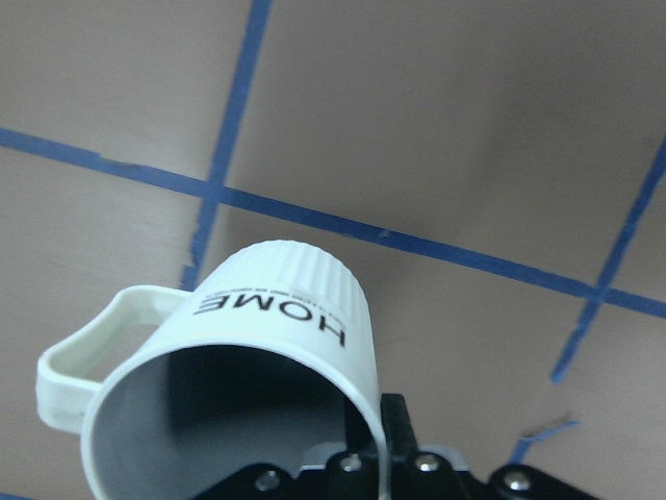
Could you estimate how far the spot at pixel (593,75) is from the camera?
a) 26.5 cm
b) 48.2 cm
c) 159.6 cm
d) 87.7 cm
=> a
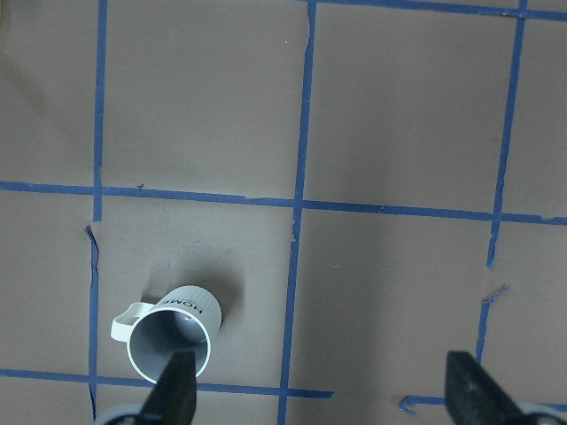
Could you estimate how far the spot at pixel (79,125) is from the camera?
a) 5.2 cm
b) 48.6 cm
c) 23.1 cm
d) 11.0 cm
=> b
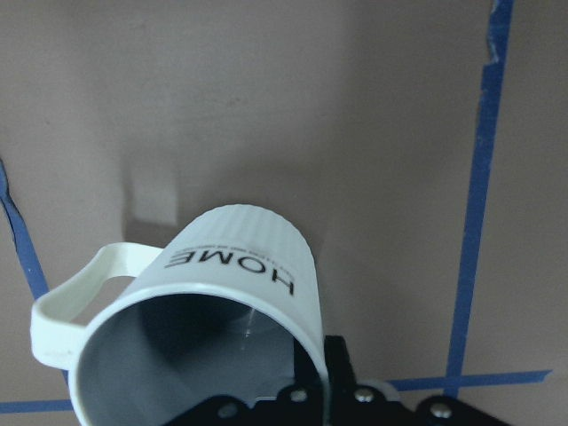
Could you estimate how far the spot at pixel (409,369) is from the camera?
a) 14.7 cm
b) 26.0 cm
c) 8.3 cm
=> b
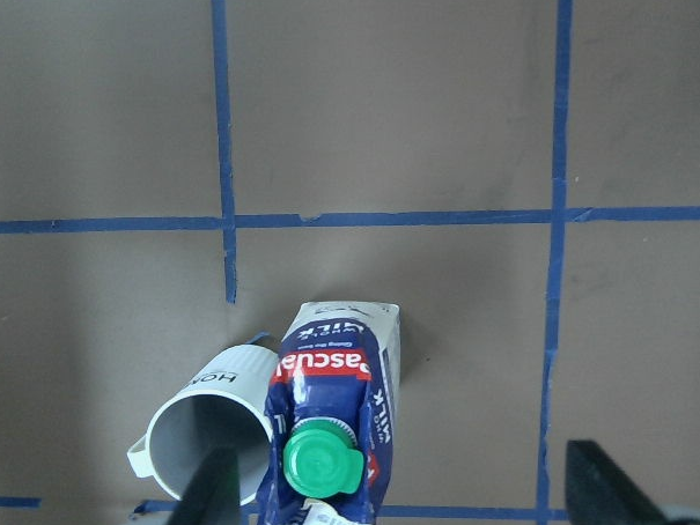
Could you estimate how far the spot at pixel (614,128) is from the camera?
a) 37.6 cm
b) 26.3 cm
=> a
